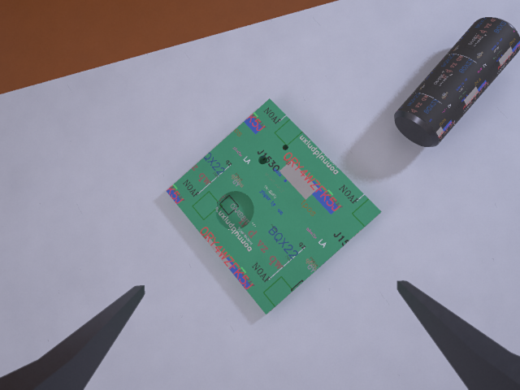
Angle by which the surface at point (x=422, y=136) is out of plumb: 0°
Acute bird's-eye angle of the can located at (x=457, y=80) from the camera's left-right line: 48°
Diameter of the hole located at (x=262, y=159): 1.0 cm
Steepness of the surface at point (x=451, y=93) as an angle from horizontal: 11°
